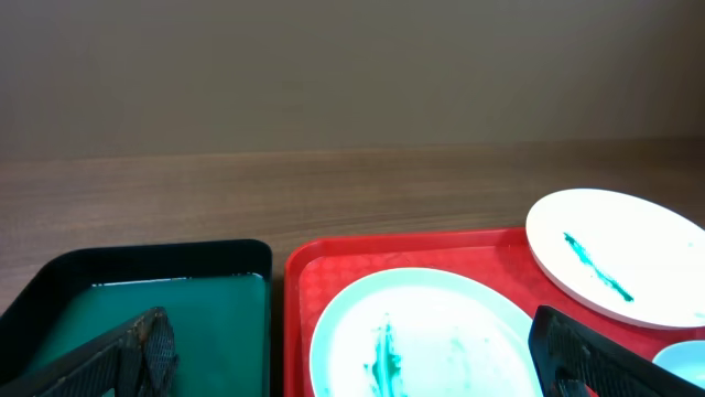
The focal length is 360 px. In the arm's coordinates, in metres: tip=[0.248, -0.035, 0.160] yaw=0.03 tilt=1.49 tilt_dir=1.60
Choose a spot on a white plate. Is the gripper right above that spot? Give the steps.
White plate: pixel (618, 248)
Where the gripper would land: below the picture
Error right in the picture ≈ 0.306 m
Error up in the picture ≈ 0.248 m
Picture right, in the arm's axes = (cos(yaw), sin(yaw)) = (cos(0.03), sin(0.03)) = (1.000, 0.030)
Picture up, in the arm's axes = (-sin(yaw), cos(yaw)) = (-0.030, 1.000)
Move = error right × picture right + error up × picture up = 0.306 × (1.000, 0.030) + 0.248 × (-0.030, 1.000) = (0.299, 0.257) m
Goal = tip + move = (0.248, -0.035) + (0.299, 0.257) = (0.547, 0.222) m
Distance to move = √(0.299² + 0.257²) = 0.394 m
Lined up (within 0.02 m)? 0.394 ≥ 0.02, so no
